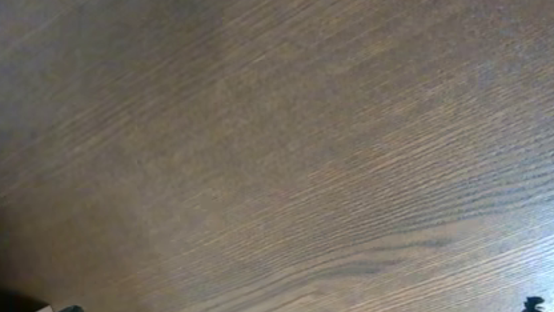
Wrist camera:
The distance between the lens and pixel x=276, y=180 is 31 centimetres.
From pixel x=276, y=180 to pixel x=219, y=182 it is 4 centimetres.
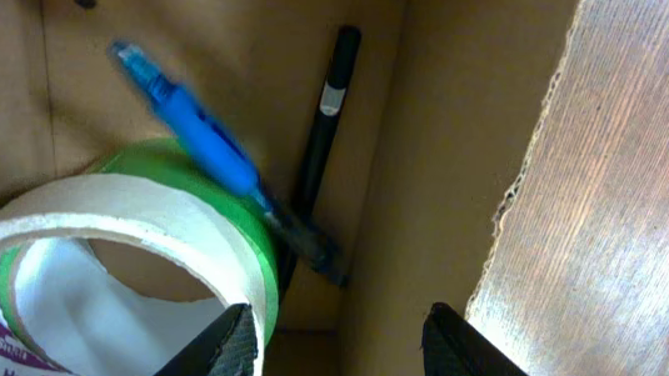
The distance between the lens and pixel x=223, y=197 is 13 centimetres.
From pixel x=66, y=287 to pixel x=201, y=225 it is 9 centimetres.
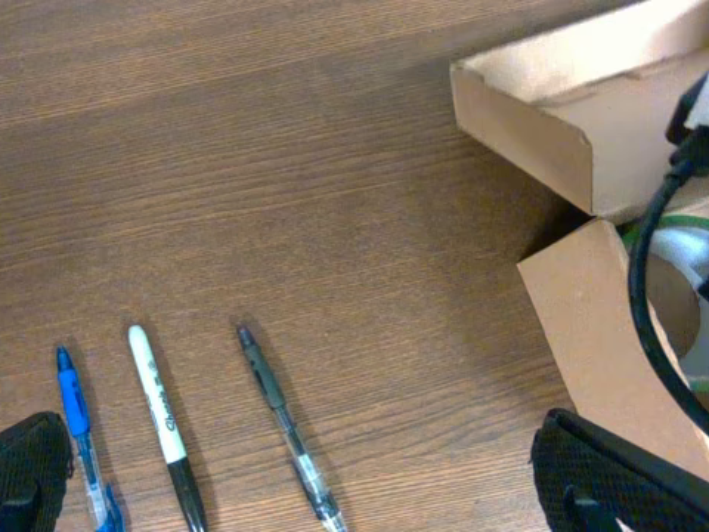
The distance between the lens and pixel x=624, y=379 is 24 centimetres.
From pixel x=288, y=244 to pixel x=529, y=164 it is 15 centimetres.
